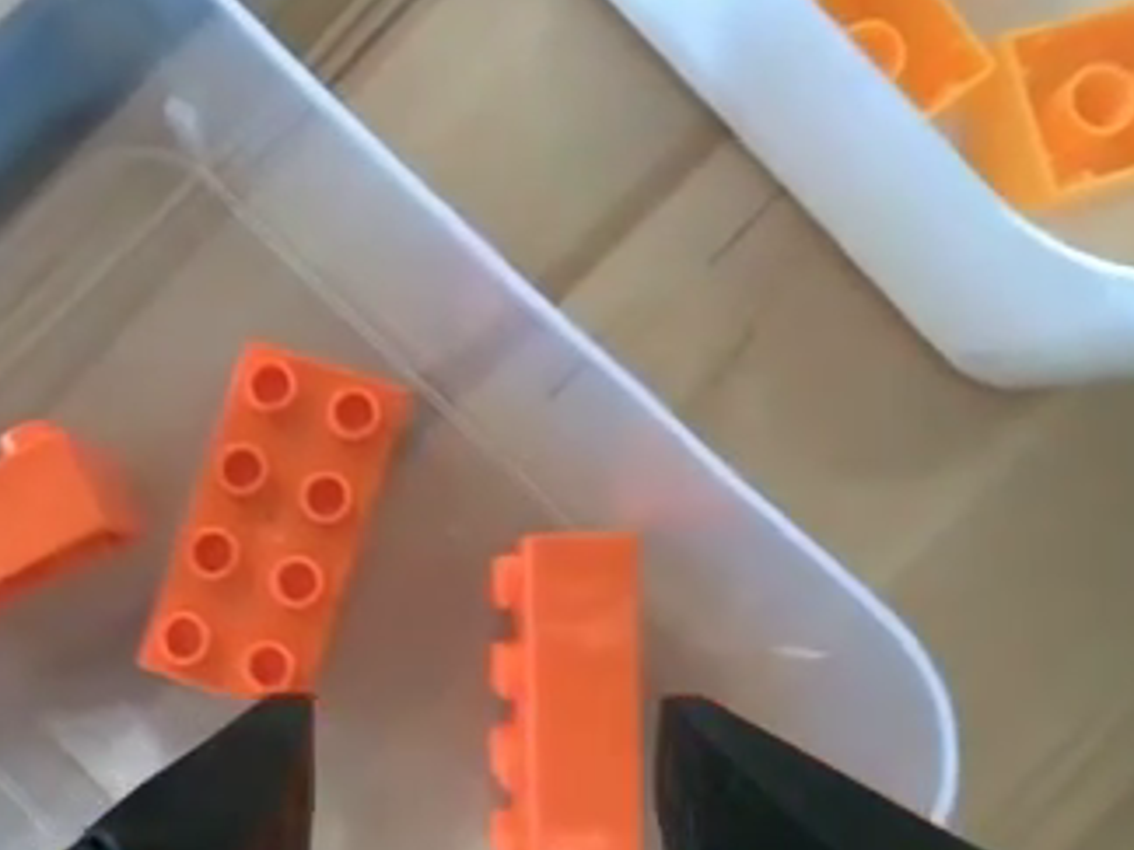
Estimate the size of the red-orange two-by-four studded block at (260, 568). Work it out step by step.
Real size ≈ 6.2 cm
Opposite edges: (218, 690), (330, 366)
Apparent size = √((330 − 218)² + (690 − 366)²) = 343 px
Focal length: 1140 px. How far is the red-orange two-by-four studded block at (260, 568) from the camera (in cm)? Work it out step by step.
Depth = focal length × real size ÷ apparent size = 1140 × 6.2 ÷ 343 = 20.6 cm
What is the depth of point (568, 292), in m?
0.230
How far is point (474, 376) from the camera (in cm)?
22.9
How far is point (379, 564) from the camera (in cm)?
22.8
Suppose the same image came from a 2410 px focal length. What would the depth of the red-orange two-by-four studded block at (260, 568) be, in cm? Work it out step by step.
Depth = focal length × real size ÷ apparent size = 2410 × 6.2 ÷ 343 = 43.6 cm
